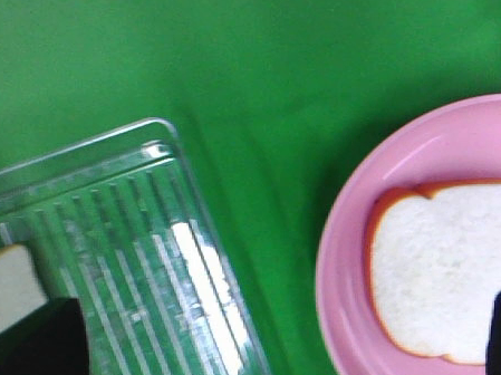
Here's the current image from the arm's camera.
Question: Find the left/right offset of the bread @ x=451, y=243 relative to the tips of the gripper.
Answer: 3.7 inches to the right

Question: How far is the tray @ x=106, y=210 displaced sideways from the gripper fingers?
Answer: 4.0 inches to the left

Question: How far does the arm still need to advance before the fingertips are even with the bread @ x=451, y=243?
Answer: 6.8 inches

